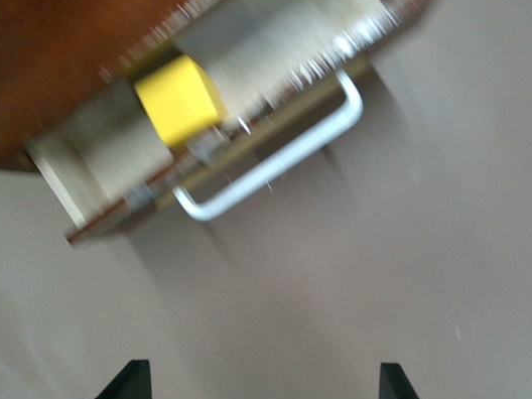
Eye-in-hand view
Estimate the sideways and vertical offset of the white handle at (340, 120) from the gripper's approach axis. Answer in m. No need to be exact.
0.05 m right, then 0.13 m up.
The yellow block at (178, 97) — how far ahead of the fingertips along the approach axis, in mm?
Approx. 147 mm.
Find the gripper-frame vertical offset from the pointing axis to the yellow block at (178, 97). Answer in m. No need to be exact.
0.14 m up.
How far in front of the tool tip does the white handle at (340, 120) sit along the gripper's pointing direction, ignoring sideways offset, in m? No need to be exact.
Approx. 0.15 m.
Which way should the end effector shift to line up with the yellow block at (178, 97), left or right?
Left.
